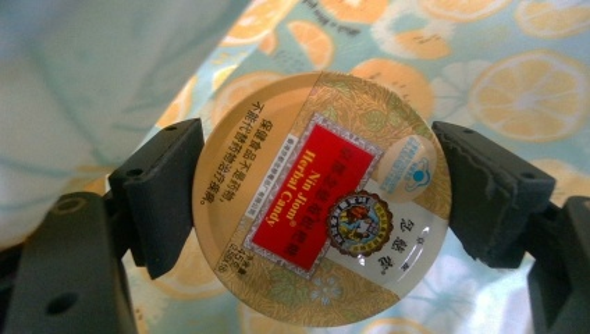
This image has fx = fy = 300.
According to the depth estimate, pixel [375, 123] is 7.1 centimetres from the camera.
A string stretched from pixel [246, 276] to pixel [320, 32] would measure 14.6 centimetres.
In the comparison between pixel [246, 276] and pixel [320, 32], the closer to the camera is pixel [246, 276].
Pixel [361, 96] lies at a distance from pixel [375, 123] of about 0.7 centimetres.
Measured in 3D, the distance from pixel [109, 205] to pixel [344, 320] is 6.0 centimetres.
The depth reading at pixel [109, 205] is 6.4 centimetres.
